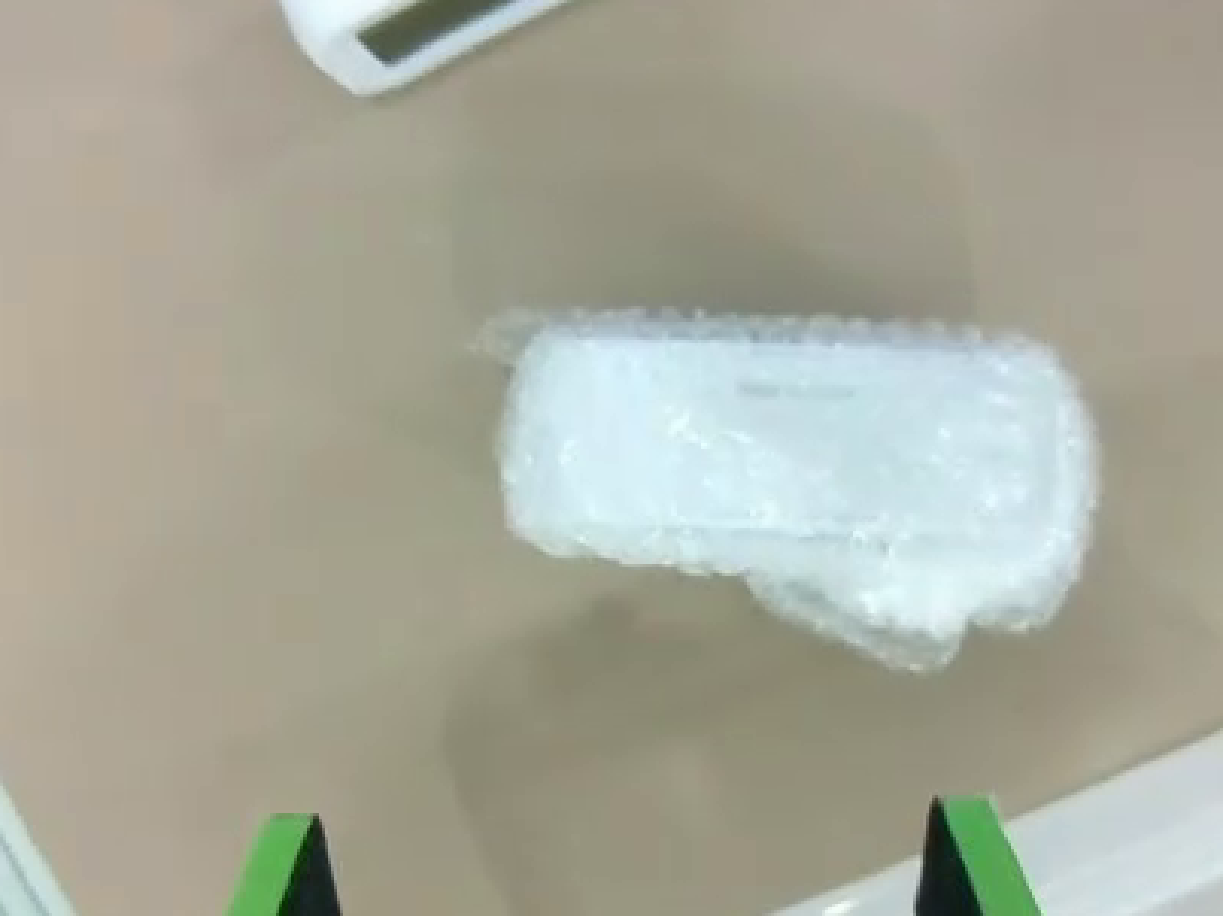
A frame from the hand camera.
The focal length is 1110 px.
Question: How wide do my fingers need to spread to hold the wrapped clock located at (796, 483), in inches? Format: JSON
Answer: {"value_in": 3.1}

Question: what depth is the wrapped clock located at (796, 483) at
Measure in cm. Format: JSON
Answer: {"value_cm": 26.8}

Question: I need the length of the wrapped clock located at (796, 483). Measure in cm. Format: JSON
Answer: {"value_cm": 15.4}

